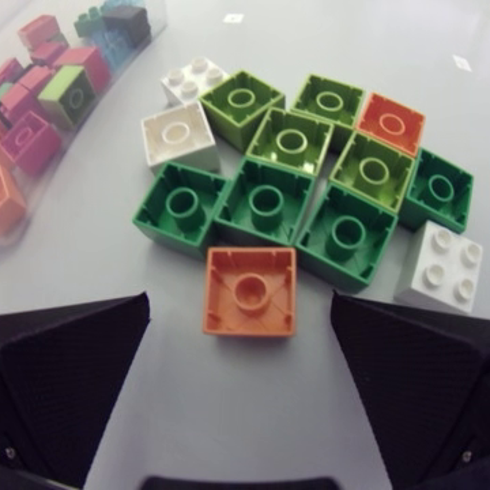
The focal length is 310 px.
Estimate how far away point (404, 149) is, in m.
0.129
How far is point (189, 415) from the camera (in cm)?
10.7
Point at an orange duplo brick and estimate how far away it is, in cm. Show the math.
Position in the image: (249, 272)
Edges: (205, 290), (294, 293)
Apparent size = sqrt((294 - 205)^2 + (293 - 290)^2) = 89 px
Actual size: about 3.1 cm
Distance = focal length * actual size / apparent size = 310 * 3.1 / 89 = 10.8 cm
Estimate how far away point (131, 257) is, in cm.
13.9
